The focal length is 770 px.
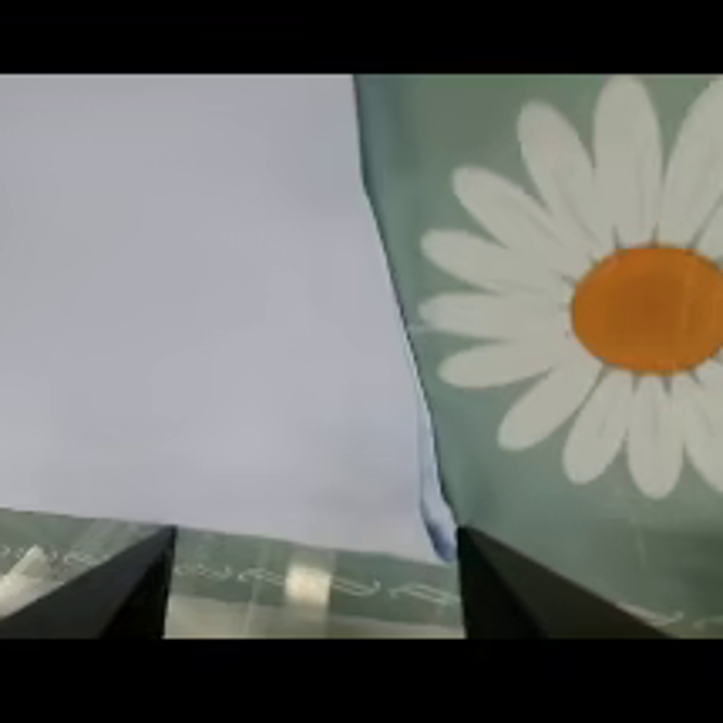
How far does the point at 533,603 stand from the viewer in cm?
14.9

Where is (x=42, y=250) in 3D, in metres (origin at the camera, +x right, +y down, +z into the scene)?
(-0.111, -0.039, 0.264)

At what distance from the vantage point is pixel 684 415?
0.217 m

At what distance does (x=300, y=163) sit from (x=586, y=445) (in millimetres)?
117

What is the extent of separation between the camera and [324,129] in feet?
0.684

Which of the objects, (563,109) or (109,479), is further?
(109,479)

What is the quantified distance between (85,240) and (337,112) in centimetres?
10.2

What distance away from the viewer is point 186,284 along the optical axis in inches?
9.88

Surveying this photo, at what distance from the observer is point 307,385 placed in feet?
0.843

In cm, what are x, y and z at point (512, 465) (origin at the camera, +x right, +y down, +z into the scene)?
(4.8, 3.3, 24.7)

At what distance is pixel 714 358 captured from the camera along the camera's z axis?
0.676ft

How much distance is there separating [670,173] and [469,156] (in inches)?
1.85

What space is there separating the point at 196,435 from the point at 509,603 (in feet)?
0.530

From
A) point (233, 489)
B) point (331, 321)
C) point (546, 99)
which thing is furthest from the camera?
point (233, 489)

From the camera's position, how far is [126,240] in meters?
0.249

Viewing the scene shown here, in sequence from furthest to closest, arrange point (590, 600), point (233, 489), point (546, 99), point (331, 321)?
point (233, 489), point (331, 321), point (546, 99), point (590, 600)

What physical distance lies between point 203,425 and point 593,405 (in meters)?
0.139

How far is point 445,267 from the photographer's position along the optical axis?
0.218 meters

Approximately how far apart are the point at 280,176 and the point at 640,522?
151mm

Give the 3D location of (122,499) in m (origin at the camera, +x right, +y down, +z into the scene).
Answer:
(-0.104, 0.060, 0.328)

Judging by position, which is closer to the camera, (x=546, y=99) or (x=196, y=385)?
(x=546, y=99)

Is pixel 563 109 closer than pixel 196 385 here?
Yes

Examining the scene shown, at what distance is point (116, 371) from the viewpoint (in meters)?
0.284
